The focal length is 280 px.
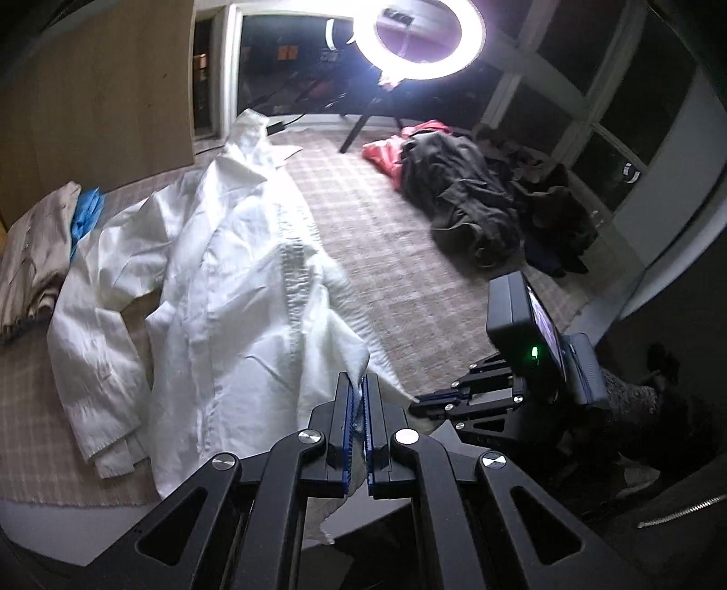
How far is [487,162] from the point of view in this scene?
47.4cm

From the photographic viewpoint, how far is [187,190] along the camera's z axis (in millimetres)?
375

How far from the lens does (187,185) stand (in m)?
0.381

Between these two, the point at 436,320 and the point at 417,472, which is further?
the point at 436,320

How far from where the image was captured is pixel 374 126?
60.4 cm

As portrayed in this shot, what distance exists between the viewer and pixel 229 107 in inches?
17.59

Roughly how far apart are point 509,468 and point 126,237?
49.2 cm

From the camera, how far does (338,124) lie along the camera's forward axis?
57.8 cm

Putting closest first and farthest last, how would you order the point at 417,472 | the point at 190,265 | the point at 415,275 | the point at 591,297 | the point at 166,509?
1. the point at 166,509
2. the point at 417,472
3. the point at 190,265
4. the point at 415,275
5. the point at 591,297

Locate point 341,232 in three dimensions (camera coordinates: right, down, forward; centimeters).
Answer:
(-2.8, -10.5, 37.9)

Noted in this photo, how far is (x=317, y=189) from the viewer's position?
420 mm

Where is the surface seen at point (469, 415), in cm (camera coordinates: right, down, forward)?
(8.5, 8.4, 19.8)

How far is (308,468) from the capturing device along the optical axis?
69 mm

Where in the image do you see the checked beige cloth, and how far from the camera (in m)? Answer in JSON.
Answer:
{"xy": [390, 236], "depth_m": 0.393}

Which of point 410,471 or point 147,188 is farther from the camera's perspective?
point 147,188

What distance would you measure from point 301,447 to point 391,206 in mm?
418

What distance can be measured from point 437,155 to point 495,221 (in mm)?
156

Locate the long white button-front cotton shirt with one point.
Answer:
(227, 281)

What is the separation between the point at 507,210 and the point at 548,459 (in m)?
0.444
